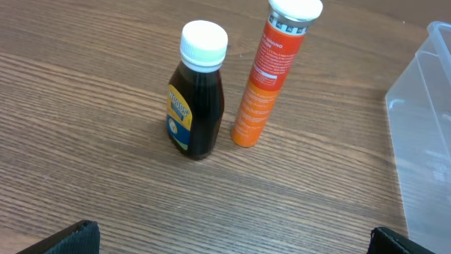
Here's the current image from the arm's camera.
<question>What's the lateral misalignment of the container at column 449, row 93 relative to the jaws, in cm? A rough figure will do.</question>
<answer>19 cm right to line up with the container at column 449, row 93.</answer>
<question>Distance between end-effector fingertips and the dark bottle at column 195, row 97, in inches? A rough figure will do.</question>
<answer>Around 5 in to the dark bottle at column 195, row 97.</answer>
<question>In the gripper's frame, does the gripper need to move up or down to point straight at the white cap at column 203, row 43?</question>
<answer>To aim directly at the white cap at column 203, row 43, the end effector must shift, in its own frame, up.</answer>
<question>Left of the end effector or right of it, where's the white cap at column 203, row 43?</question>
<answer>Left, as far as I can tell.</answer>
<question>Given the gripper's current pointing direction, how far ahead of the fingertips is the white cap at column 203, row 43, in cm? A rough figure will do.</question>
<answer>Estimated 11 cm.</answer>
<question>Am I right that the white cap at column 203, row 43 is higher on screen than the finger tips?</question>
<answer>Yes.</answer>
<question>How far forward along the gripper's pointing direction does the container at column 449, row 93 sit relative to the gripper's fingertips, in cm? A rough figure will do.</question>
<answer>Around 16 cm forward.</answer>
